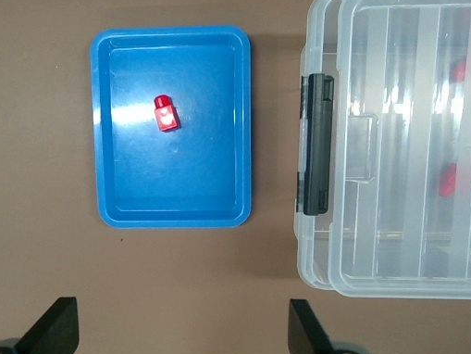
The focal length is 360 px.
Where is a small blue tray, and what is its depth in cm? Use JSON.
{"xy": [105, 125], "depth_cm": 61.7}
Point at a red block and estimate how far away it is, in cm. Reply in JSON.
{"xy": [165, 114], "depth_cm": 60.5}
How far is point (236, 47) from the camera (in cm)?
58.9
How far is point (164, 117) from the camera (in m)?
0.606
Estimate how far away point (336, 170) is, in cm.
44.7
